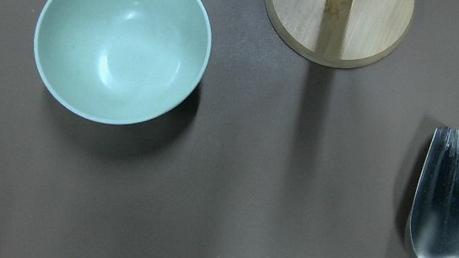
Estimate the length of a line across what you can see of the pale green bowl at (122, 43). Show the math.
Physical size ≈ 13.3 cm
Opposite edges: (34, 42), (210, 42)
Size in the image = 210 − 34 = 176 px
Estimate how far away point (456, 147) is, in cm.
35.1
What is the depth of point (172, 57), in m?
0.350
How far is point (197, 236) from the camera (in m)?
0.330
